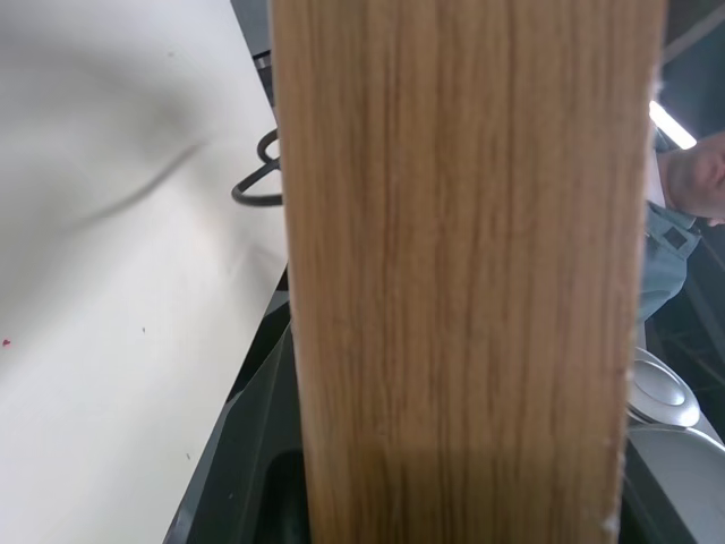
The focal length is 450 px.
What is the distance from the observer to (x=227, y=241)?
0.350 m

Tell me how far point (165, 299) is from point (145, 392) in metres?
0.058

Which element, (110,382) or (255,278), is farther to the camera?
(255,278)

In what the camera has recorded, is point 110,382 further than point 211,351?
No

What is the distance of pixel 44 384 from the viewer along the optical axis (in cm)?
17.8

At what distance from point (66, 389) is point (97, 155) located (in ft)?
0.417

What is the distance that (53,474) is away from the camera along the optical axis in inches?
6.77

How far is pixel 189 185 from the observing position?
320 mm

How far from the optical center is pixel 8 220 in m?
0.182

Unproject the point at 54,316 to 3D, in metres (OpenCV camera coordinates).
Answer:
(-0.133, 0.019, 0.190)

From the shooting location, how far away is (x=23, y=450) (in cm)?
16.3

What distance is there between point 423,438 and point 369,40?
0.169 feet

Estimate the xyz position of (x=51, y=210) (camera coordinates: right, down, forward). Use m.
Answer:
(-0.143, -0.029, 0.204)

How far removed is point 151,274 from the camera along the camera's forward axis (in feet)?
0.841

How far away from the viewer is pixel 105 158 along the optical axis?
246mm

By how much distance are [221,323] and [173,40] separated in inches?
9.25

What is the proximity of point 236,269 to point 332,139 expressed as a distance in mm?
312

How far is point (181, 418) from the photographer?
0.248 m

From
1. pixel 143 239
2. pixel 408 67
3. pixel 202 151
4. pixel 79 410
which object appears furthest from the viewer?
pixel 202 151

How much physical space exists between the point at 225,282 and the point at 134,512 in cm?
16.8

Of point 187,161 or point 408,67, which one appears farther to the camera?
point 187,161

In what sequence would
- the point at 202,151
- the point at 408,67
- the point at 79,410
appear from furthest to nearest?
the point at 202,151 > the point at 79,410 > the point at 408,67

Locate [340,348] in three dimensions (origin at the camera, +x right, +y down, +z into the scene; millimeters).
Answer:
(-3, 10, 61)
